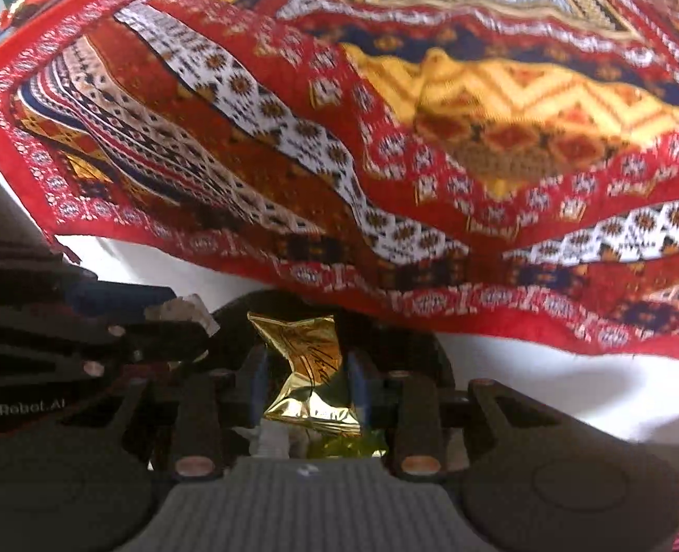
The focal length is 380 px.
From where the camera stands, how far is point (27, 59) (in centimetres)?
26.9

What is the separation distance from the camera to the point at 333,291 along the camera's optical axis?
1.080 ft

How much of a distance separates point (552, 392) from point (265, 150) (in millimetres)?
490

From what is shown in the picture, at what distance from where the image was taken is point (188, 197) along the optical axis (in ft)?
0.963

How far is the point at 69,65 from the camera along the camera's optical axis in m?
0.231

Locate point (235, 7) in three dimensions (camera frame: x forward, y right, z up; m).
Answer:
(0.238, -0.076, 0.207)

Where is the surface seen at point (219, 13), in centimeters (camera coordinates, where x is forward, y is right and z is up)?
(23.4, -8.7, 19.8)

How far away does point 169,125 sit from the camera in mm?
228

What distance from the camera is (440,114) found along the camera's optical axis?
0.547 ft

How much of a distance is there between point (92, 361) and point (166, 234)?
0.268 m

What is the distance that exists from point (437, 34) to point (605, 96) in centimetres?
9.1

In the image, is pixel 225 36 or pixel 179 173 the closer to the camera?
pixel 225 36

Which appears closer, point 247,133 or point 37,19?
point 247,133

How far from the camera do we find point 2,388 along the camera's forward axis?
72 mm

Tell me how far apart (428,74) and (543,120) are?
58 mm

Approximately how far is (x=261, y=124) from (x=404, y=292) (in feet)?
0.504

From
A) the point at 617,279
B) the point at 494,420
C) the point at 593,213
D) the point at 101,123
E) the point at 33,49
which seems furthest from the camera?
the point at 33,49

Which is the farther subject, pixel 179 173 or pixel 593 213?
pixel 179 173

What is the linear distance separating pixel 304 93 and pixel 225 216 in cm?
15.5

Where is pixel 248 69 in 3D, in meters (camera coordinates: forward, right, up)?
(0.182, -0.047, 0.110)

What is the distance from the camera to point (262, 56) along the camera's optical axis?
0.180 metres

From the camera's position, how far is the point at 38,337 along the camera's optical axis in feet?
0.309

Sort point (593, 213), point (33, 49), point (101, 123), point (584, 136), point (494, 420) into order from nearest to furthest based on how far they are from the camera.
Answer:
point (494, 420) < point (584, 136) < point (593, 213) < point (101, 123) < point (33, 49)
